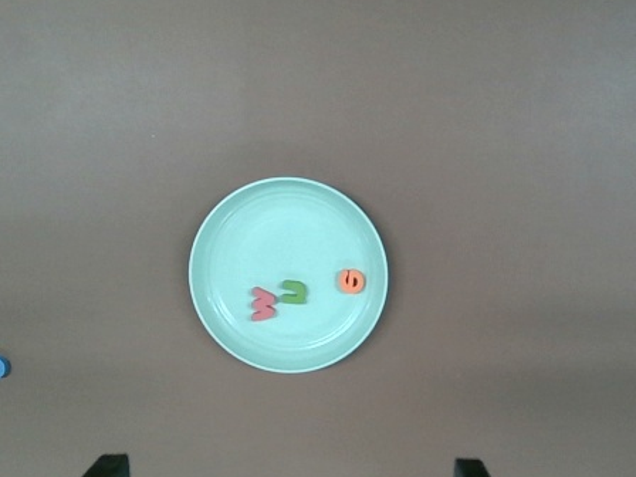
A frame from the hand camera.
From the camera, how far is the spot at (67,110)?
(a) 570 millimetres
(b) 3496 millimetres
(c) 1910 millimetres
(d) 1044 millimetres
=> a
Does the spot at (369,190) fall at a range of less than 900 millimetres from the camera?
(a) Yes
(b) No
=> a
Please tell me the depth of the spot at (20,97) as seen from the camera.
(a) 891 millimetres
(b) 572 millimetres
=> b
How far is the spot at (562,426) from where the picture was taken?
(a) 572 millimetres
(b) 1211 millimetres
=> a
